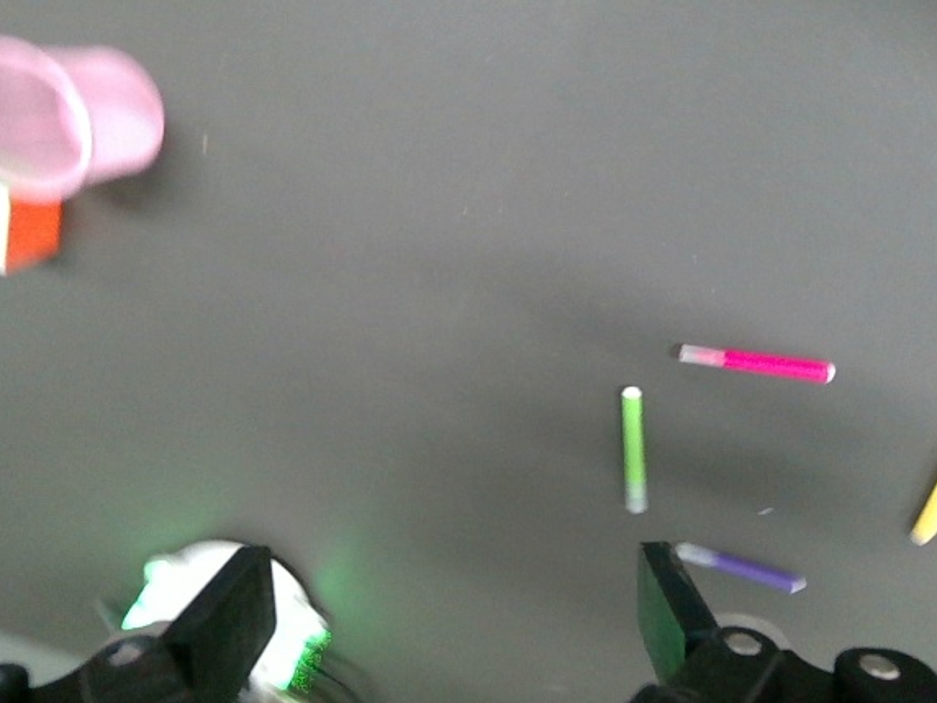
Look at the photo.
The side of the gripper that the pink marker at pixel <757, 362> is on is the right.
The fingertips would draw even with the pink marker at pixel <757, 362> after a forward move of 15 in.
